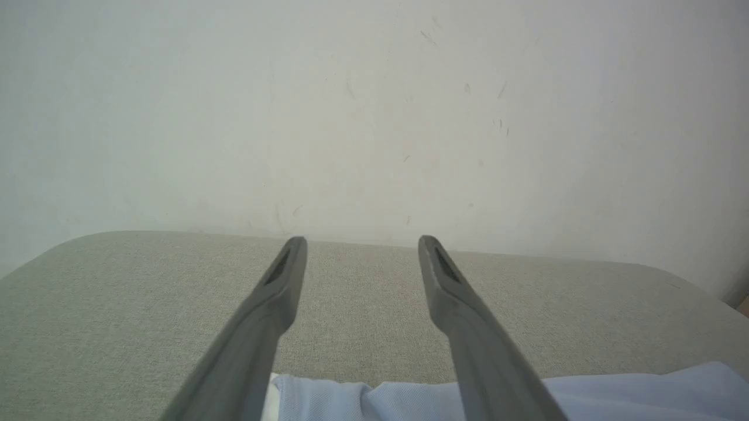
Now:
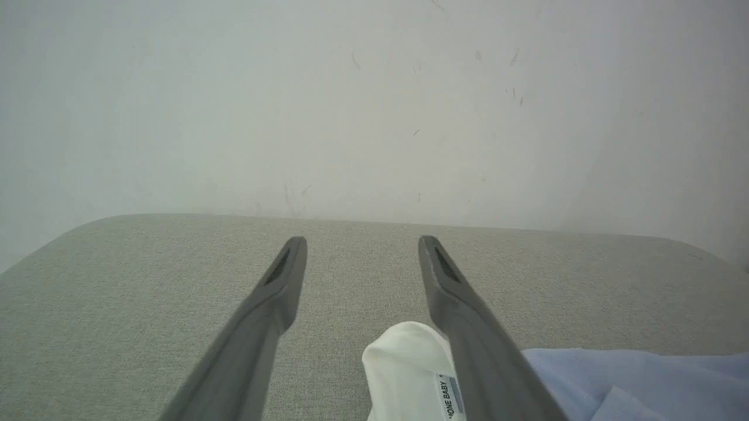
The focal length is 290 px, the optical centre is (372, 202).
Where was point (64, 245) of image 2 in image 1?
[49, 264]
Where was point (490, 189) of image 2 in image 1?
[477, 213]
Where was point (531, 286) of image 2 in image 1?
[514, 316]
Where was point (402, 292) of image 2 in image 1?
[388, 321]
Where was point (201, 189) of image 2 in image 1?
[190, 206]
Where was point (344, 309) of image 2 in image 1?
[330, 338]
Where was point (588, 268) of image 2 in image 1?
[569, 298]
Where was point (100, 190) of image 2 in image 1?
[88, 204]
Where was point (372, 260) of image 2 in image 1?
[360, 287]
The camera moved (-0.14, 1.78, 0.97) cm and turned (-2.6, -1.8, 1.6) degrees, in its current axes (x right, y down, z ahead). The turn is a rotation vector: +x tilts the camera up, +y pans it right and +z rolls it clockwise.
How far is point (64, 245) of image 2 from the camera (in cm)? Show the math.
Same point in image 1: (49, 264)
Lens distortion: too large to triangulate
Estimated depth ≈ 35.0 cm
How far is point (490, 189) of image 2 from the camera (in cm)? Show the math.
Same point in image 1: (477, 213)
Lens distortion: small
Corrected for the turn = (477, 213) rotated by (2.6, 1.8, -1.6) degrees = (487, 197)
Shift in y = 197 - 189 = 8 px, too small to triangulate
Estimated depth ≈ 61.0 cm
